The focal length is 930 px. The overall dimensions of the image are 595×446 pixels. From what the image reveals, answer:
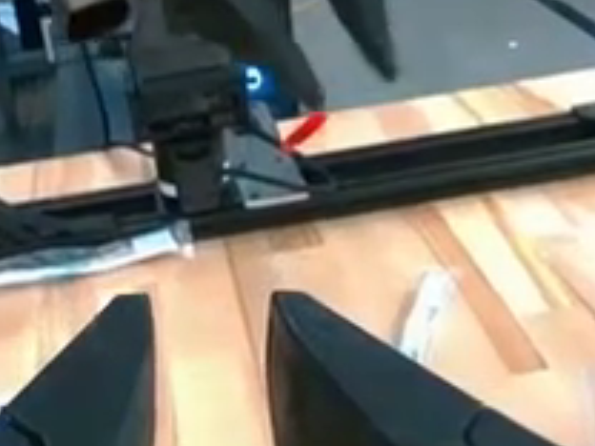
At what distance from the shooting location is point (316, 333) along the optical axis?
0.324 ft

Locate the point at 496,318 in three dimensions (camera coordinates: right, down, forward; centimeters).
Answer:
(12.1, 5.9, 61.7)

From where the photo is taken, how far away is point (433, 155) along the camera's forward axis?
0.781 m

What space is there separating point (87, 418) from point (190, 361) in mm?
530

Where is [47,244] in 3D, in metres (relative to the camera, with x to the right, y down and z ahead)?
(-0.191, 0.016, 0.692)

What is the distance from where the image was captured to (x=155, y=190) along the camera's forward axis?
742 mm

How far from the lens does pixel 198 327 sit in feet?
2.058

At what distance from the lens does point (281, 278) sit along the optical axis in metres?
0.668

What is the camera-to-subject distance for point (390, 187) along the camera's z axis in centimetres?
74.0

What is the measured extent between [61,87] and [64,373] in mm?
2980

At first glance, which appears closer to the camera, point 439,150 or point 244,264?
point 244,264

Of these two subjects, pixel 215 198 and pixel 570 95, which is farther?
pixel 570 95

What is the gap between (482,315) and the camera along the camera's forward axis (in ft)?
2.039

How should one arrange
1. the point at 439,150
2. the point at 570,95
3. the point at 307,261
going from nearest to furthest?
the point at 307,261 → the point at 439,150 → the point at 570,95

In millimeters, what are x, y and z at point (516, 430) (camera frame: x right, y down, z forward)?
(17, 16, 78)

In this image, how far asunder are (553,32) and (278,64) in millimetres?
3103

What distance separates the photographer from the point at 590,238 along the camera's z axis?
68.8cm

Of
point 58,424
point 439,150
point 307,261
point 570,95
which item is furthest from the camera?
point 570,95

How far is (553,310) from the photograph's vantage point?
2.045 ft

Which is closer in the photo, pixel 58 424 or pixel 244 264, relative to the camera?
pixel 58 424

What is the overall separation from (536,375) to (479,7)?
3.139m

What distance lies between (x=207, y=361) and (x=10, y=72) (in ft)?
8.341

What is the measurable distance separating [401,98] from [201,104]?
2309 mm
